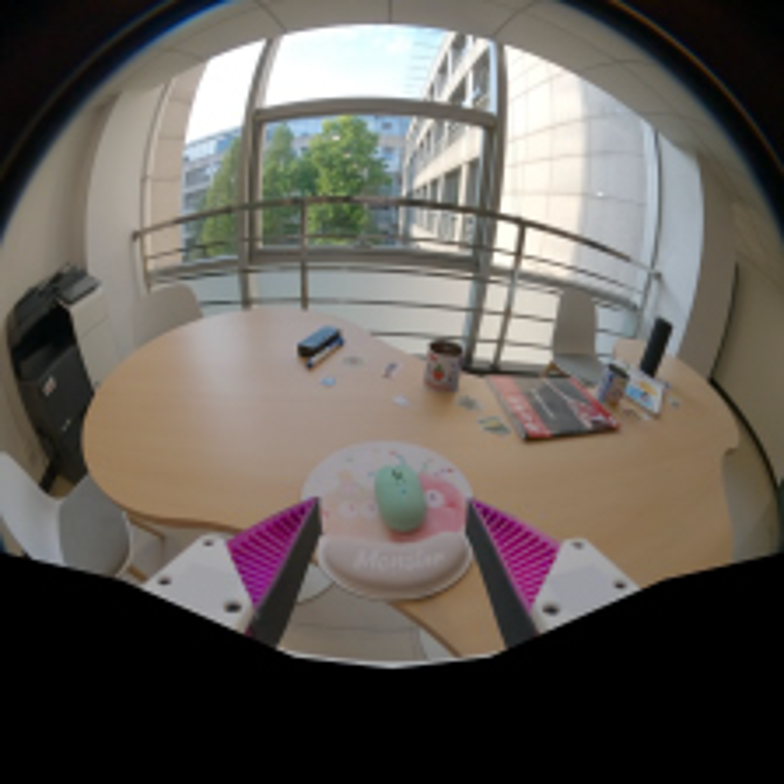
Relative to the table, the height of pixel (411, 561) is 20 mm.
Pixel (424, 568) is 19 mm above the table.
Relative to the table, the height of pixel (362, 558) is 20 mm.
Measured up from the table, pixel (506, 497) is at 0 mm.
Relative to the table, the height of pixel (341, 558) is 18 mm.
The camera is 337 mm above the table.
